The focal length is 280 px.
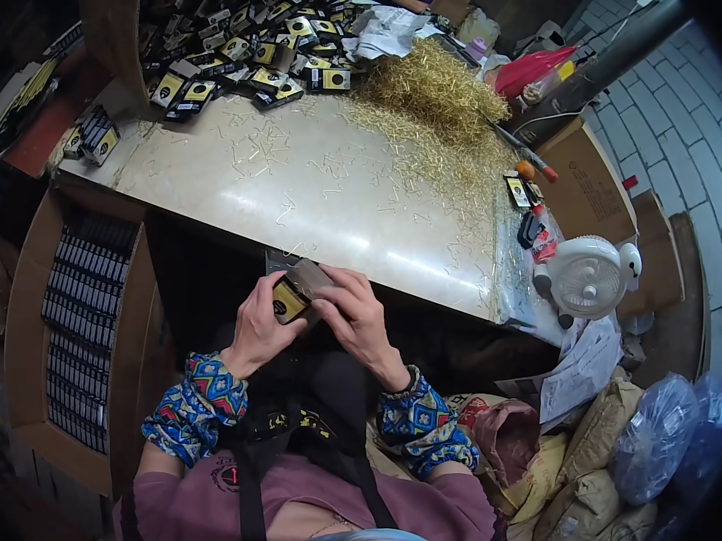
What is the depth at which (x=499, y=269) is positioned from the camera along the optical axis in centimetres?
56.1

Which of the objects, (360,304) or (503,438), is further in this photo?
(503,438)

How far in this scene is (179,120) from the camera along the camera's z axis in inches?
14.98

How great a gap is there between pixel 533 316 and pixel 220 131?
76.7 centimetres

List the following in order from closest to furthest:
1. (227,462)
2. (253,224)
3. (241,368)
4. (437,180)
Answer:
(227,462), (241,368), (253,224), (437,180)

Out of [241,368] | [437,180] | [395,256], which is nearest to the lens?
[241,368]

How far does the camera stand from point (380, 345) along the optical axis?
342 millimetres

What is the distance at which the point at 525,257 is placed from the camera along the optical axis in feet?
2.029

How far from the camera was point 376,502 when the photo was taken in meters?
0.215

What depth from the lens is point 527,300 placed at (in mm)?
574

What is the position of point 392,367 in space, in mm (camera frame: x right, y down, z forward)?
(43, 128, 352)

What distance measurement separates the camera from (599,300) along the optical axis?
1.710ft

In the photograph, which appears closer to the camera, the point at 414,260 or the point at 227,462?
the point at 227,462

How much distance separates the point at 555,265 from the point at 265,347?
2.077ft

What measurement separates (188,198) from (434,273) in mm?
442

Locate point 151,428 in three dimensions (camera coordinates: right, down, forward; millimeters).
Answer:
(-272, 213, 243)

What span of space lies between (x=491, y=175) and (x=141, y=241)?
0.793 metres

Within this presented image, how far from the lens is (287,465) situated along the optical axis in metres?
0.262

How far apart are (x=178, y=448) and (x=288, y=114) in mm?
594

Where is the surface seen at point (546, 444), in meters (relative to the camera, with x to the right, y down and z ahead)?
(0.733, 0.678, 0.735)

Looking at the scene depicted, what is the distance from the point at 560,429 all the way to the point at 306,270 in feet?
4.033

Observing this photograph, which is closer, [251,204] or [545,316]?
[251,204]

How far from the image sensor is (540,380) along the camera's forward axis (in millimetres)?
664
